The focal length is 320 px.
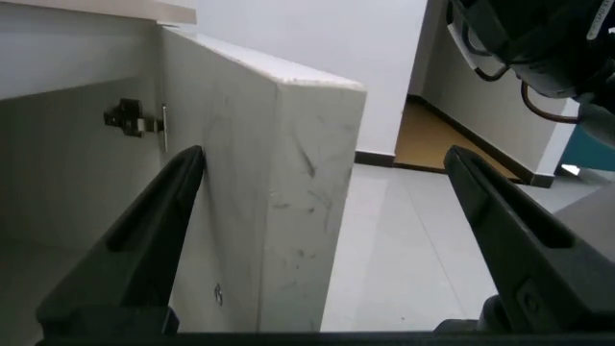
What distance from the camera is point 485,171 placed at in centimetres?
10.9

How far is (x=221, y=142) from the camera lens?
0.10m

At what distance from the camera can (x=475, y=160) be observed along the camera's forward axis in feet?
0.38
